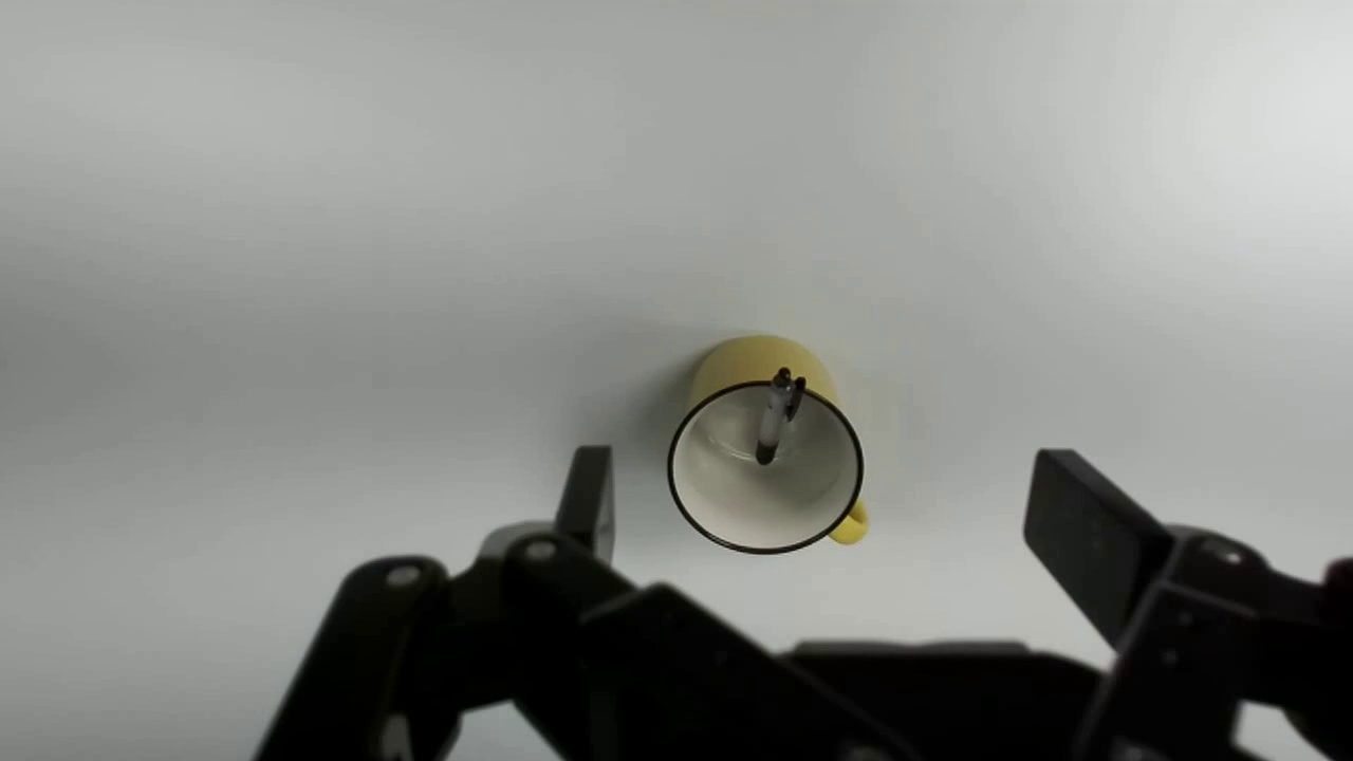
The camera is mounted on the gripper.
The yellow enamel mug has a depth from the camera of 44 cm.
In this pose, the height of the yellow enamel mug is 9 cm.
